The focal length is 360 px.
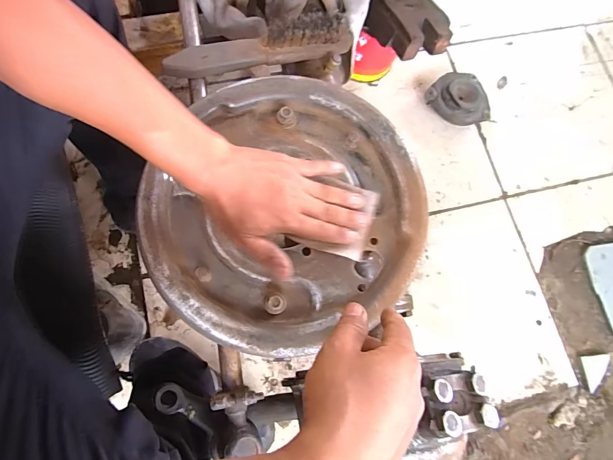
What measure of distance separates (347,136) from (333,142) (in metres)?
0.016

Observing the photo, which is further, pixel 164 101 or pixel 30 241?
pixel 30 241

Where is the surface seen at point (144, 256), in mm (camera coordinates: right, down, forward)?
(-166, 26, 356)

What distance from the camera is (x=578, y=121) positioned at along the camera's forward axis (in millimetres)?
904

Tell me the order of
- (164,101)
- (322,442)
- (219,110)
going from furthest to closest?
(219,110), (164,101), (322,442)

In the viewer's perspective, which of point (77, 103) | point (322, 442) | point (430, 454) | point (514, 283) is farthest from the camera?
point (514, 283)

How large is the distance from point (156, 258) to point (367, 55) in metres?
0.656

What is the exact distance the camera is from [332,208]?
38.0cm

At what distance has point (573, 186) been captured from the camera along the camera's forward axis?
2.840 ft

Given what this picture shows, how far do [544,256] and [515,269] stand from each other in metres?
0.075

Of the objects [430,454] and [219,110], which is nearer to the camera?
[430,454]

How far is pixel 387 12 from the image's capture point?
2.172 feet

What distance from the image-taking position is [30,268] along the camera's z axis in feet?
1.461

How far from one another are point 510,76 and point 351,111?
693mm

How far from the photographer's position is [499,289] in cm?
79.3

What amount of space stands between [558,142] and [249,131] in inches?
31.16

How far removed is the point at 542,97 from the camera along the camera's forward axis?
2.984 ft

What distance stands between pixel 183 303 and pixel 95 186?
49.5 centimetres

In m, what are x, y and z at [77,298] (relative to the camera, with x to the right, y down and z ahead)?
(-0.304, 0.091, 0.454)

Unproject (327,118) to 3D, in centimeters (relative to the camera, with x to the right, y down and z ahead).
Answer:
(2.2, -12.7, 42.2)

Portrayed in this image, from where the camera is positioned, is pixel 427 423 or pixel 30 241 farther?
pixel 30 241

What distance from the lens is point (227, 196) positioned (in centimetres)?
32.4

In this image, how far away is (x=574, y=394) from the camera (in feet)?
2.491
